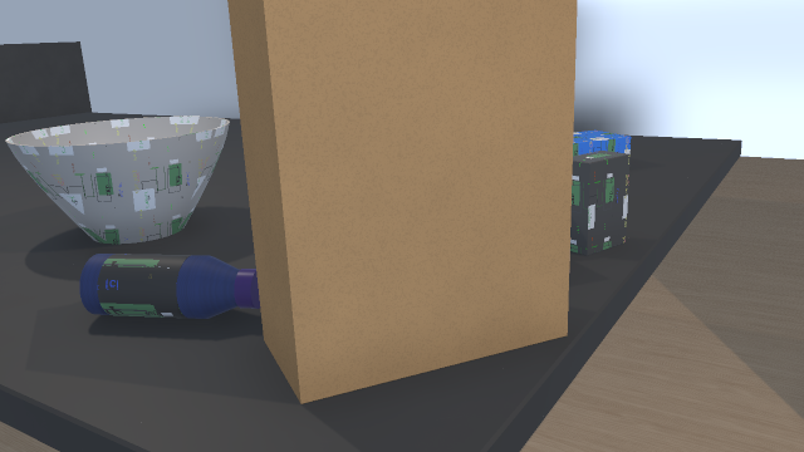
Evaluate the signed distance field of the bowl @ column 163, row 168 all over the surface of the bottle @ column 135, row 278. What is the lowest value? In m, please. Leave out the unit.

0.136

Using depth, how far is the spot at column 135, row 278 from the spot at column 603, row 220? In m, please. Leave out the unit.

0.407

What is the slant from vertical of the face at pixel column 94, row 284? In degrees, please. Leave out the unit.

21

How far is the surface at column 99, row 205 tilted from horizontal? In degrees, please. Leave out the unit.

59

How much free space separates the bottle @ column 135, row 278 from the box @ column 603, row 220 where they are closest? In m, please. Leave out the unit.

0.284

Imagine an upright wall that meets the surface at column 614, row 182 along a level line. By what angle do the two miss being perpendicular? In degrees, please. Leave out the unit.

90

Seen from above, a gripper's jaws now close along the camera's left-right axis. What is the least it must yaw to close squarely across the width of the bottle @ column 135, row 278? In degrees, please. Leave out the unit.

79

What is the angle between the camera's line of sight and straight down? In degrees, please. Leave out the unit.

74

